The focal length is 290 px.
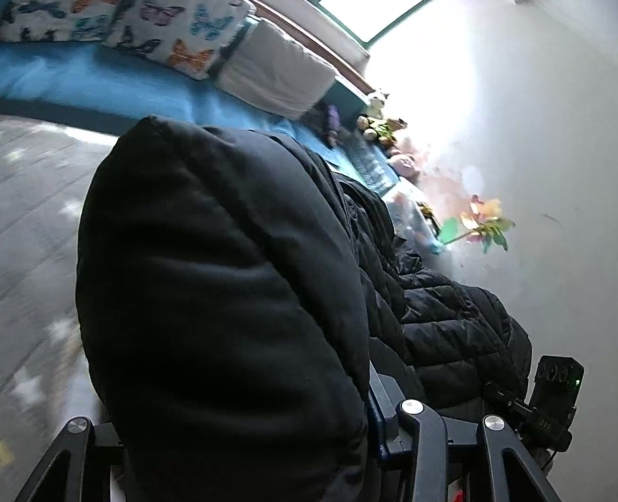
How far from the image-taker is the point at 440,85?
2.425 meters

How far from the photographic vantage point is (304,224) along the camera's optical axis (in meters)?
0.084

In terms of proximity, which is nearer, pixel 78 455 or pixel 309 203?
pixel 78 455

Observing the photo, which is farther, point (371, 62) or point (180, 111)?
point (371, 62)

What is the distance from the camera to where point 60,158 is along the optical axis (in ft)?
0.921

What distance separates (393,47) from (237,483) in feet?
13.417

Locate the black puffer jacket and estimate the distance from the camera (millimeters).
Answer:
(221, 287), 64 millimeters

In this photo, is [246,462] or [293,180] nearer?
[246,462]

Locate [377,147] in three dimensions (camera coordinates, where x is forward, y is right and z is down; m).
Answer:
(2.650, 0.680, -1.016)

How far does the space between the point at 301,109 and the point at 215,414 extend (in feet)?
8.141

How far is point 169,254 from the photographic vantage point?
0.204ft

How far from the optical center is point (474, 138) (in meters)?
2.108

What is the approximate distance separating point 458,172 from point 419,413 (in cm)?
255.9

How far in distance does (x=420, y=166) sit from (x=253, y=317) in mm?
2768

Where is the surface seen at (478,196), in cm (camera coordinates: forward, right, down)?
(200.6, 136.8, -45.9)

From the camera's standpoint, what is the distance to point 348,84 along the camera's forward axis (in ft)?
8.153

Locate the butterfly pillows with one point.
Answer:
[174,22]

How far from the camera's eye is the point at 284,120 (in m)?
2.116

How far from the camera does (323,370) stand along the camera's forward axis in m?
0.072
